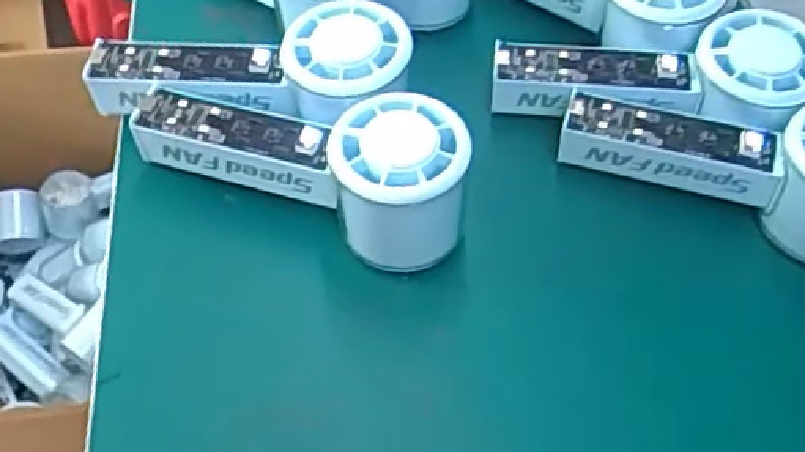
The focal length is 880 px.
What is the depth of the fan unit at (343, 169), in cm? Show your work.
Endpoints: (138, 151), (472, 156)
Physical span ≈ 14.5 cm
Span in the image = sqrt((472 - 138)^2 + (156 - 151)^2) = 334 px
Depth = focal length * physical span / span in the image = 880 * 14.5 / 334 = 38.2 cm
